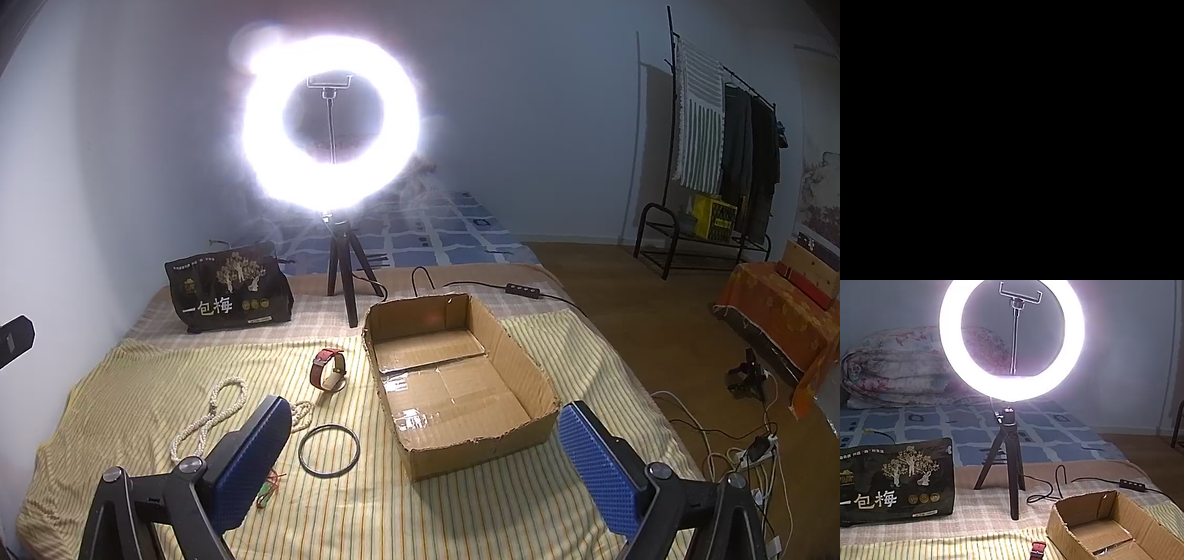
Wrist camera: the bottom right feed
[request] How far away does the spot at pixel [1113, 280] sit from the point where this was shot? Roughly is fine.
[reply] Approximately 1.9 metres.
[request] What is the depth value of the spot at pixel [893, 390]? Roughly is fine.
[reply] Roughly 1.2 metres from the viewpoint.
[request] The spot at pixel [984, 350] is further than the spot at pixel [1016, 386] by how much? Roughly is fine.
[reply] Approximately 0.7 metres.
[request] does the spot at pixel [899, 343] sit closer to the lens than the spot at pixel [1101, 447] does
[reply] No.
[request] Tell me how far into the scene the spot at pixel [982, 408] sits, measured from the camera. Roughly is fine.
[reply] Close to 1.3 metres.
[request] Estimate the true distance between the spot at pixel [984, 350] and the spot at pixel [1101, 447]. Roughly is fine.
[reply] I get 0.6 metres.
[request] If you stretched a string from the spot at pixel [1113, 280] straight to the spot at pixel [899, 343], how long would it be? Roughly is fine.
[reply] That's roughly 1.5 metres.
